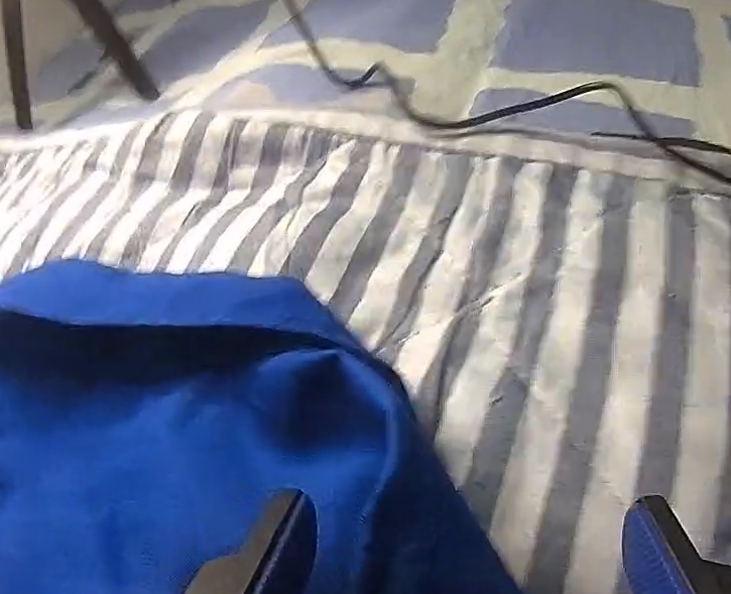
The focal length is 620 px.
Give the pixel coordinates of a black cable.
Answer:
(508,107)

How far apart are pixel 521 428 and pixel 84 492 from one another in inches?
4.96

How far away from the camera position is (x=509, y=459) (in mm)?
156

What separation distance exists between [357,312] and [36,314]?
0.366 feet

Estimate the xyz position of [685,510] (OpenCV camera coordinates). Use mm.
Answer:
(78, 53, 133)

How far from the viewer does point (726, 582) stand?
7.2 centimetres

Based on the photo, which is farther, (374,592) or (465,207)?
(465,207)

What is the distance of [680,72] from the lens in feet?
0.953

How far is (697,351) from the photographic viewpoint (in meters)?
0.159

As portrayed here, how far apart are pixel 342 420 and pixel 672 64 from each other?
276mm

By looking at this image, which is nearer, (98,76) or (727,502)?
(727,502)

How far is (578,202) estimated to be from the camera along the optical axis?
209 mm

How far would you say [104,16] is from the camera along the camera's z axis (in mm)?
363

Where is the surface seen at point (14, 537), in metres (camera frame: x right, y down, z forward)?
(-0.109, 0.069, 0.158)

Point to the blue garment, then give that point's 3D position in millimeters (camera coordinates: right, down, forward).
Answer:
(135, 445), at (-67, 41, 168)

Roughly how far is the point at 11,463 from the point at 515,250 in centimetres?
18.3

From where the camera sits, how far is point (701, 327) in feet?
0.537

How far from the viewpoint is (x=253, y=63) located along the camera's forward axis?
357mm
